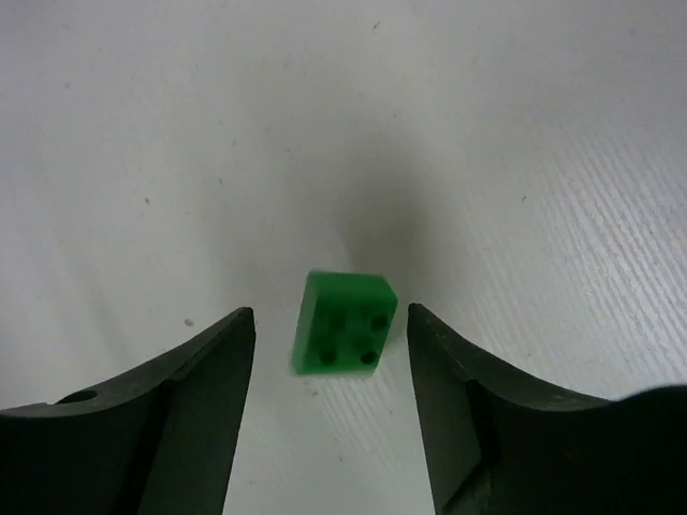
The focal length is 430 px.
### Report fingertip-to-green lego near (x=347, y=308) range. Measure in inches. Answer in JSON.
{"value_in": 0.4}

